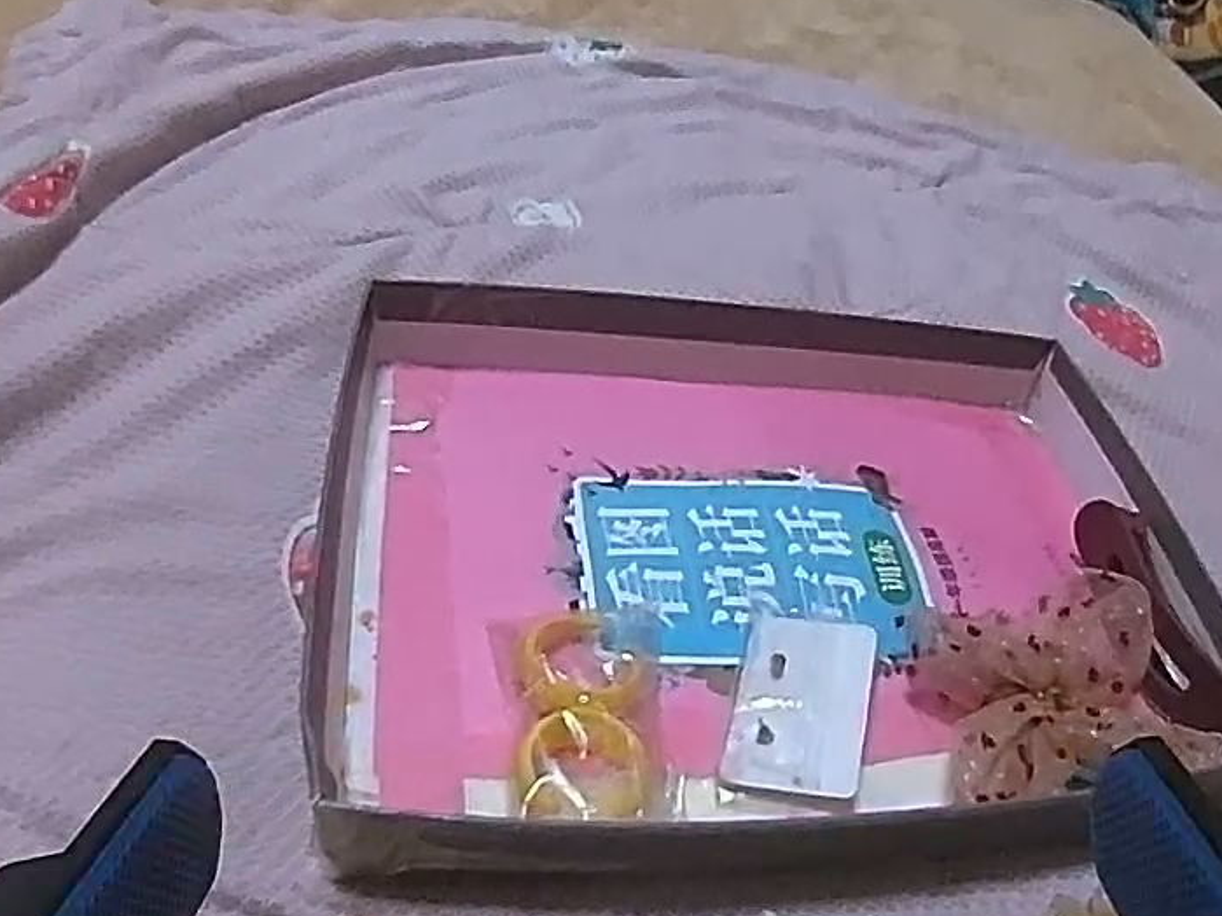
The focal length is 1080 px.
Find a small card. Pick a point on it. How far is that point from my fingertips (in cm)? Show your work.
Where the fingertips would meet: at (644, 742), depth ≈ 13.1 cm
Small card: at (801, 707), depth ≈ 31.1 cm
Forward = object depth - fingertip depth = 31.1 - 13.1 = 18.0 cm
Right of the fingertips ≈ 4.6 cm
Down from the fingertips ≈ 3.8 cm
Distance = √(forward² + right² + down²) = √(18.0² + 4.6² + 3.8²) = 19.0 cm
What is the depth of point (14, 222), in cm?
40.2
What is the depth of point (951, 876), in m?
0.29
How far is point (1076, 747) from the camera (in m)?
0.30
